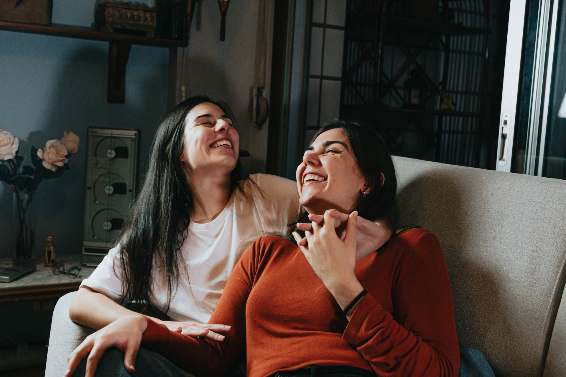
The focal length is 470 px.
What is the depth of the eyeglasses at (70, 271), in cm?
207.8
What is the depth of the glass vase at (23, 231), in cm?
207.6
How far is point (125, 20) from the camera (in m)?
2.168
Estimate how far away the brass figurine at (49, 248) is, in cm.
214.5
